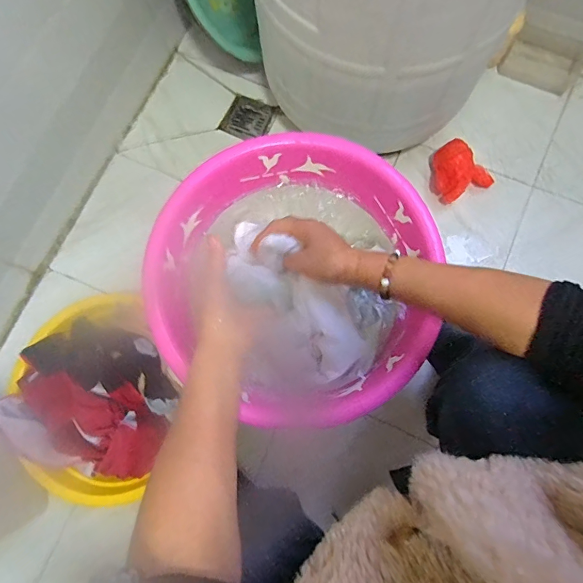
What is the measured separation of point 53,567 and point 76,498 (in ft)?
0.700

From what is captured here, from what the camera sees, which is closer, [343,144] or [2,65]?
[343,144]

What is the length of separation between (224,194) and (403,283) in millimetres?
279

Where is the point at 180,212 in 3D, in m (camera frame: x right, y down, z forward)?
(-0.141, -0.100, 0.519)

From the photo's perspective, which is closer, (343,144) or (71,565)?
(343,144)

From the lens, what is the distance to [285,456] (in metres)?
0.825

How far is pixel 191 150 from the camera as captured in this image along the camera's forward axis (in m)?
0.943

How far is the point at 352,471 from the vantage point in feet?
2.620

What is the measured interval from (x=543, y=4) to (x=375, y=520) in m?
1.068

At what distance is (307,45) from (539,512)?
0.630 m

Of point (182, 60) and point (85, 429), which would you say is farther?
point (182, 60)

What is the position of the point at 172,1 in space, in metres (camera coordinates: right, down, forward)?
(-0.267, -0.650, 0.919)

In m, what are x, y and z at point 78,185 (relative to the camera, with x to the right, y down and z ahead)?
(-0.459, -0.229, 0.884)

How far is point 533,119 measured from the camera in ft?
3.034

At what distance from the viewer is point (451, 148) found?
2.823 feet

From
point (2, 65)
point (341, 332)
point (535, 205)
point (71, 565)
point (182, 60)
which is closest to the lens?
point (341, 332)

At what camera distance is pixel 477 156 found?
913 millimetres

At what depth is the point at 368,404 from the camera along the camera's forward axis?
457 mm

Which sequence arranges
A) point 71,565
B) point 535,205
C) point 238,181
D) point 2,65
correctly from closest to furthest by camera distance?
point 238,181
point 2,65
point 71,565
point 535,205

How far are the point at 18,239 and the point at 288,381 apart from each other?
0.644 metres

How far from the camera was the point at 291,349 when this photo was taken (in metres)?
0.515

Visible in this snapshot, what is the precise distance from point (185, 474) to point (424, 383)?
58.9 centimetres

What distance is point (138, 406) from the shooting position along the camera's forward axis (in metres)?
0.759
